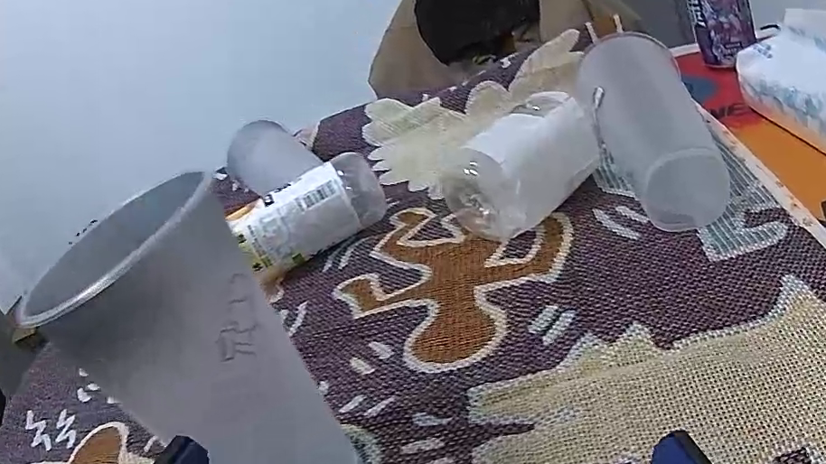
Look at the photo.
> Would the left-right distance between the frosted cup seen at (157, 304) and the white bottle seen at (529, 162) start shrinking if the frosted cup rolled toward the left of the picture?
no
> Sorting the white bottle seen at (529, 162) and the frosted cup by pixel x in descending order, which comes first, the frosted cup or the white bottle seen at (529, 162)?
the white bottle
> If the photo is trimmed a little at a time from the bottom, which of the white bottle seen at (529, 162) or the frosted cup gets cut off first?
the frosted cup
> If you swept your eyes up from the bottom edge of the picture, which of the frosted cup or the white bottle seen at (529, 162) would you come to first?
the frosted cup
